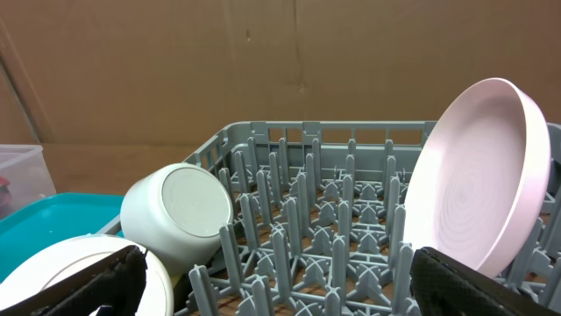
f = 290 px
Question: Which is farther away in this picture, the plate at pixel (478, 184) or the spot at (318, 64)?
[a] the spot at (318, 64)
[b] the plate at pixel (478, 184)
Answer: [a]

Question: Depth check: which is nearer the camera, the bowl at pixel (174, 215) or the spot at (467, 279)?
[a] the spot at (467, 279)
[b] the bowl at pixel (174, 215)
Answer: [a]

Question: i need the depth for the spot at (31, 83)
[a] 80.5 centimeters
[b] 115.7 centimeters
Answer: [a]

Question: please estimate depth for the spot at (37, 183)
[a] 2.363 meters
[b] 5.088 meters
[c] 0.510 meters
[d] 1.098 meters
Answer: [c]

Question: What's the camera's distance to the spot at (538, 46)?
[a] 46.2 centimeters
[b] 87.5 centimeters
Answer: [a]

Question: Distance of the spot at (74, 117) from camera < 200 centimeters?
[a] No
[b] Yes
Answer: [b]

